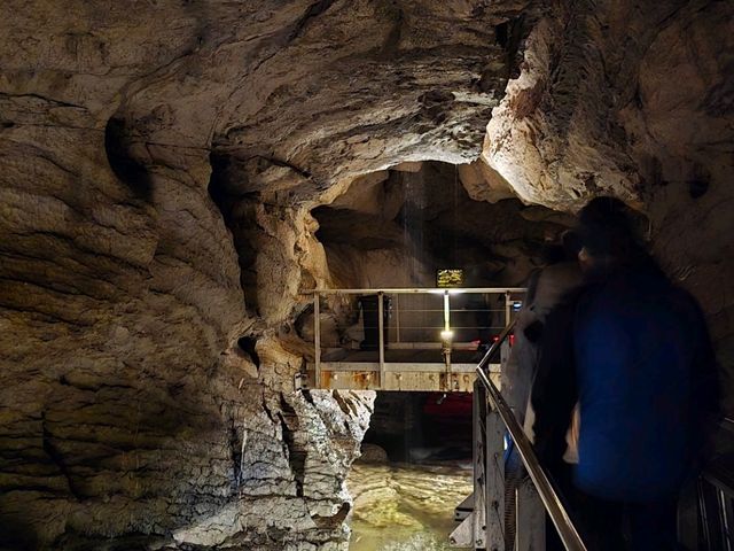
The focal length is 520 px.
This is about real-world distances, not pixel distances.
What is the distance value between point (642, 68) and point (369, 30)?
2.17 metres

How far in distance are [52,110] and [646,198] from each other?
211 inches

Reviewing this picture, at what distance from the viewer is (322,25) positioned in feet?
13.6

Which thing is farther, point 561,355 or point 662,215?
point 662,215

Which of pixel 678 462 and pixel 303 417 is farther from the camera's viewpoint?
pixel 303 417

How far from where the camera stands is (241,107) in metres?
5.13

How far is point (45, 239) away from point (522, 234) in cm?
1213

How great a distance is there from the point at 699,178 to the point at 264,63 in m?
3.71

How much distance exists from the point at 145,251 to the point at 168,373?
1.66m

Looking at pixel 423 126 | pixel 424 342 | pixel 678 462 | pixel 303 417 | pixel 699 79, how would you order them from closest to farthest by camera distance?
pixel 678 462
pixel 699 79
pixel 423 126
pixel 303 417
pixel 424 342

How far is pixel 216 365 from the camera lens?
6.68 meters

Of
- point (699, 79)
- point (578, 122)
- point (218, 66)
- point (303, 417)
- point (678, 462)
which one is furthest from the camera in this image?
point (303, 417)

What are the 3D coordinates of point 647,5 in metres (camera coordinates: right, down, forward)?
(2.00, -1.93, 3.71)

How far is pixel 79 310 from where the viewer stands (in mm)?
4234

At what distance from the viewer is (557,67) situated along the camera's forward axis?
16.4 ft

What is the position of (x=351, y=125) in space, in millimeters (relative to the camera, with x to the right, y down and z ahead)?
(-182, -1758, 6098)

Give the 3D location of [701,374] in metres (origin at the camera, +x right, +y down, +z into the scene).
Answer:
(1.20, 0.36, 1.86)

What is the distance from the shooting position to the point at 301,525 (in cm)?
725

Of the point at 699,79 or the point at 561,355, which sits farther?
the point at 699,79

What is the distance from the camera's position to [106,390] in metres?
5.17

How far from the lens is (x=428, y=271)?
13797mm

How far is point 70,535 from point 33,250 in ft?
8.96

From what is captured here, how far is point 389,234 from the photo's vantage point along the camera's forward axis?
43.9ft
